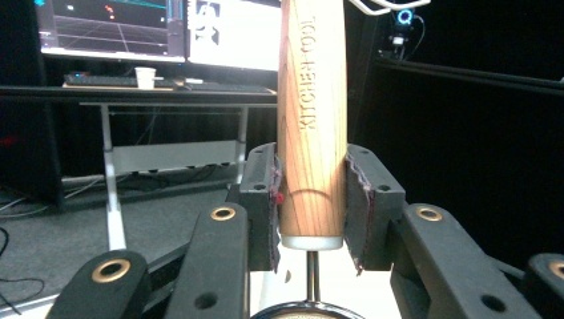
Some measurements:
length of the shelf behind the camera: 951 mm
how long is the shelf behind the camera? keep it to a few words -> 951 mm
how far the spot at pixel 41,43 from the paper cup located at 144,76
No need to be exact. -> ~53 cm
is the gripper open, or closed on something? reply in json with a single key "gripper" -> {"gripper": "closed"}
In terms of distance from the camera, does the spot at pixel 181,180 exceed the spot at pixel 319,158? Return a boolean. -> true
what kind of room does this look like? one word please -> lab
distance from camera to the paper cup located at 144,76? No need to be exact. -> Around 113 cm.
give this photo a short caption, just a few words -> robot gripper holding a wooden-handled kitchen tool
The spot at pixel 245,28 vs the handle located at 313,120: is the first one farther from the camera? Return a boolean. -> true
